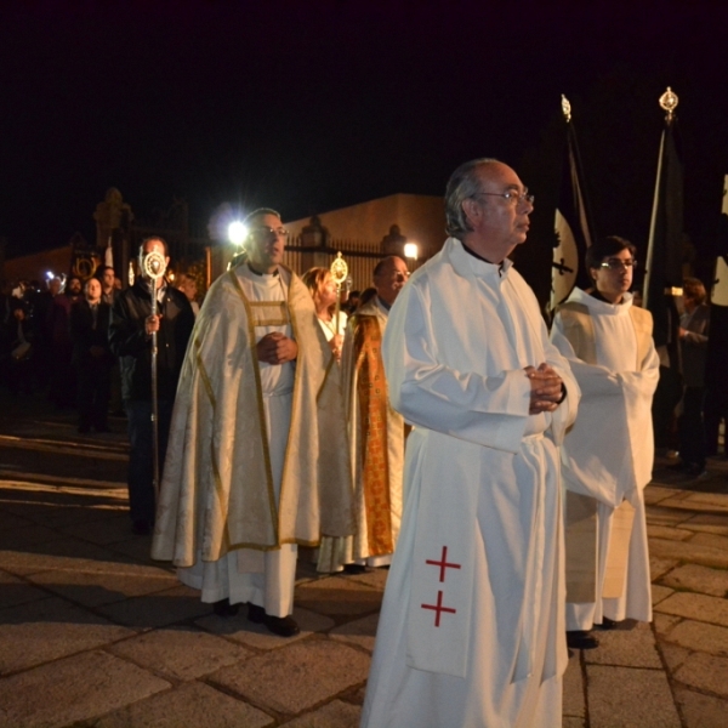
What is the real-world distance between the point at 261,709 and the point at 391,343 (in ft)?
5.09

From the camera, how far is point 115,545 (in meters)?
5.51

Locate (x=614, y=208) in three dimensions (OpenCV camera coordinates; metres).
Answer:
(7.05, -4.38, 23.97)

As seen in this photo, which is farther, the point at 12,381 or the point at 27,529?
the point at 12,381

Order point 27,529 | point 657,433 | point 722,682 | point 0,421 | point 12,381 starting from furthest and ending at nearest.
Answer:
point 12,381 → point 0,421 → point 657,433 → point 27,529 → point 722,682

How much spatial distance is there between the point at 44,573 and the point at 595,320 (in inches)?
132

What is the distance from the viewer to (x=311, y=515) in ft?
13.7

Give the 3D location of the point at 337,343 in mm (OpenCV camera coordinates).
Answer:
(-185, -142, 6059)

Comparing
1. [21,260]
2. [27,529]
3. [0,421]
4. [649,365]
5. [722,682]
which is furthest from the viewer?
[21,260]

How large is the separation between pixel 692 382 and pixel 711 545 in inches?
119

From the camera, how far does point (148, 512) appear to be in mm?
5867

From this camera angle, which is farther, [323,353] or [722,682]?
[323,353]

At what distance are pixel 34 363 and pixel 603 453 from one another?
13.0 m

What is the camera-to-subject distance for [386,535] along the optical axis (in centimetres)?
511

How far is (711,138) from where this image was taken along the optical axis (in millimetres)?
24109

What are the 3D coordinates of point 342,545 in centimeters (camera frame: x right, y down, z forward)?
(-12, 106, 496)

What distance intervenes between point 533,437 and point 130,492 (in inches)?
154

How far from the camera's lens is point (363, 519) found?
512 cm

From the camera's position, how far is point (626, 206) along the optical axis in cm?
2372

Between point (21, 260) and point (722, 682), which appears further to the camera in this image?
point (21, 260)

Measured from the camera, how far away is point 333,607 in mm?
4441

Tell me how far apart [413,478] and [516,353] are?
51 centimetres

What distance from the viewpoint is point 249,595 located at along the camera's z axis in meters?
4.17
